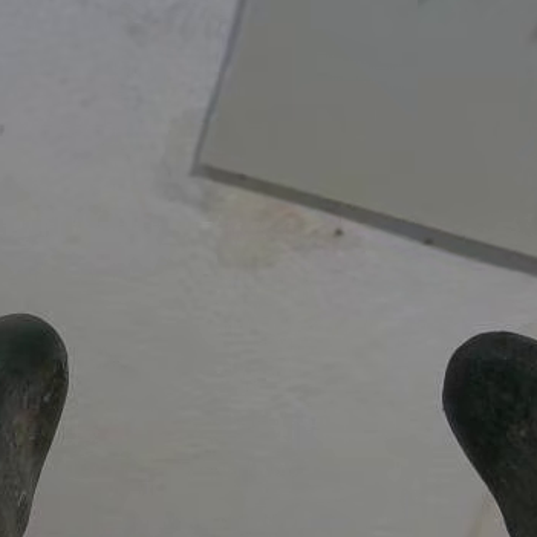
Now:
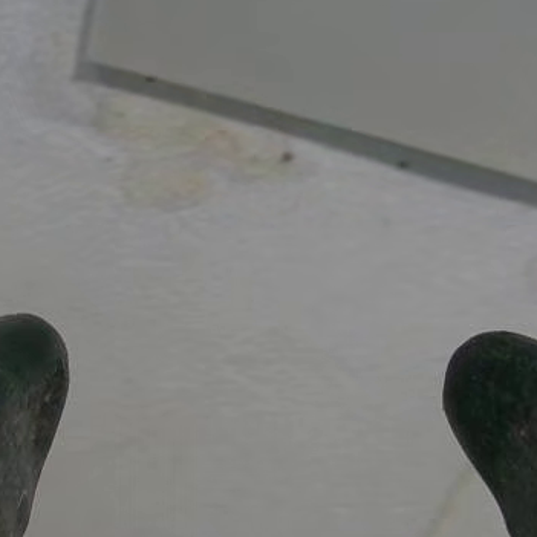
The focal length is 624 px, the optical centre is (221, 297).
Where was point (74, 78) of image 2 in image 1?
[190, 175]
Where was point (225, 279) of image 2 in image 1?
[290, 323]
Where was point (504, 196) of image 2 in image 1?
[509, 267]
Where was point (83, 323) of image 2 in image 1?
[180, 352]
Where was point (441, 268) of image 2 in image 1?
[461, 323]
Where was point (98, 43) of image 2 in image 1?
[208, 152]
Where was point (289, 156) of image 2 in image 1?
[341, 232]
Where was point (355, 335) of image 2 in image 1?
[393, 375]
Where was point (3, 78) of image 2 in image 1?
[142, 174]
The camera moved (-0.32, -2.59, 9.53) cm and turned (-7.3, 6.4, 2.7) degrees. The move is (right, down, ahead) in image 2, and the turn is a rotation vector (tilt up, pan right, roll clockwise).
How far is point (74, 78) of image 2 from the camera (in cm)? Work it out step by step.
Match in image 1: (190, 175)
Lens distortion: small
Corrected for the turn = (190, 175) rotated by (7.3, -6.4, -2.7) degrees = (109, 91)
Disparity in x = 109 - 74 = 35 px
Pixels from centre = 109 - 221 = -112 px
Depth = (focal length * move right - pixels from centre * move ahead) / disparity = (624 * (-0.32) - (-112) * 9.53) / 35 = (-199.68 - (-1067.36)) / 35 = 867.68 / 35 = 24.8 cm
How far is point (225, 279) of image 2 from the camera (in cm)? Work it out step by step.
Match in image 1: (290, 323)
Lens distortion: small
Corrected for the turn = (290, 323) rotated by (7.3, -6.4, -2.7) degrees = (219, 242)
Disparity in y = 242 - 279 = -37 px
Pixels from centre = 242 - 297 = -55 px
Depth = (focal length * move down - pixels from centre * move ahead) / disparity = (624 * (-2.59) - (-55) * 9.53) / (-37) = (-1616.16 - (-524.15)) / (-37) = -1092.01 / (-37) = 29.5 cm
